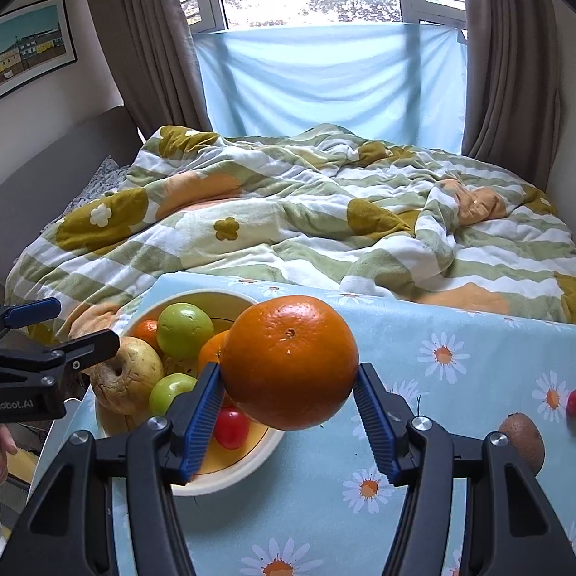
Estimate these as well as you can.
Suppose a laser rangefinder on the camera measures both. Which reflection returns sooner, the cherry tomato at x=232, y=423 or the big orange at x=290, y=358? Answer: The big orange
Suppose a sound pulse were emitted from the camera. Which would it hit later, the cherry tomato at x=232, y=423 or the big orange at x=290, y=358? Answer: The cherry tomato
